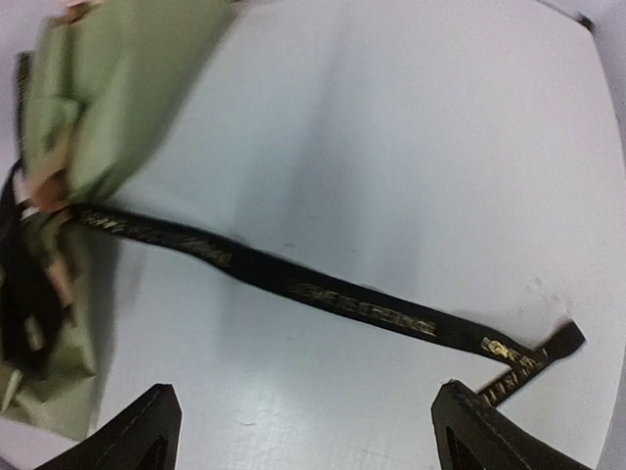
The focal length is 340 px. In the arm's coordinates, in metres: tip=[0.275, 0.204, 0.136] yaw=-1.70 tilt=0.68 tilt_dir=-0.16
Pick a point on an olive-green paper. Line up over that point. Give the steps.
Olive-green paper: pixel (111, 72)
Going straight down, the gripper lands at: (304, 349)
Gap right in the picture: about -0.133 m
Gap up in the picture: about 0.178 m
Picture right, in the arm's axes = (cos(yaw), sin(yaw)) = (cos(-1.70), sin(-1.70)) = (-0.129, -0.992)
Picture up, in the arm's axes = (-sin(yaw), cos(yaw)) = (0.992, -0.129)
Move = gap right * picture right + gap up * picture up = -0.133 * (-0.129, -0.992) + 0.178 * (0.992, -0.129) = (0.194, 0.109) m
Target = tip + move = (0.275, 0.204) + (0.194, 0.109) = (0.469, 0.313) m
Distance to move = sqrt(0.194^2 + 0.109^2) = 0.223 m
Lined up already (within 0.02 m)? 0.223 >= 0.02, so no
